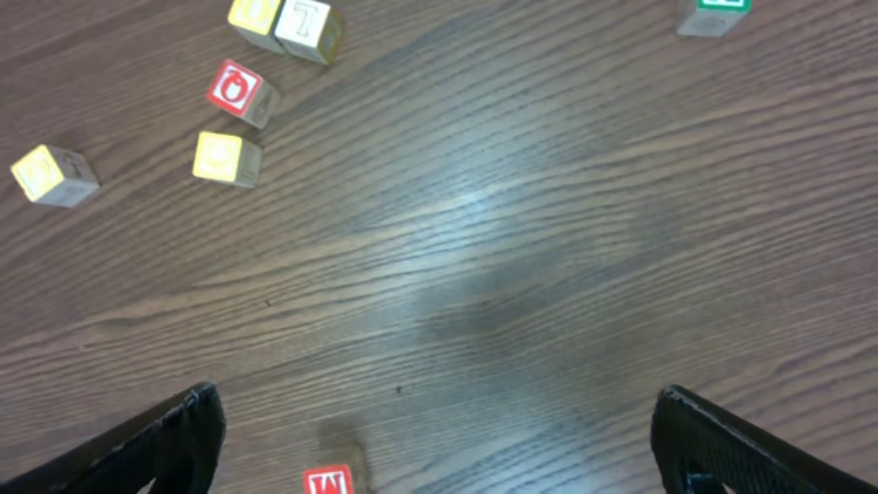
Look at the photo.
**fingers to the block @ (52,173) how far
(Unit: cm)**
Estimated at 34.2 centimetres.

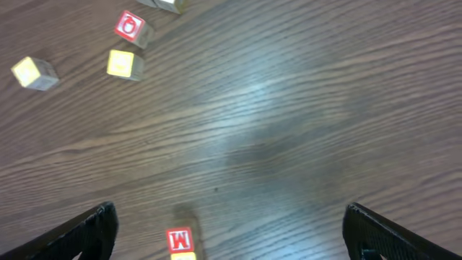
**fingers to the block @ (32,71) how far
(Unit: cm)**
Estimated at 34.0 centimetres.

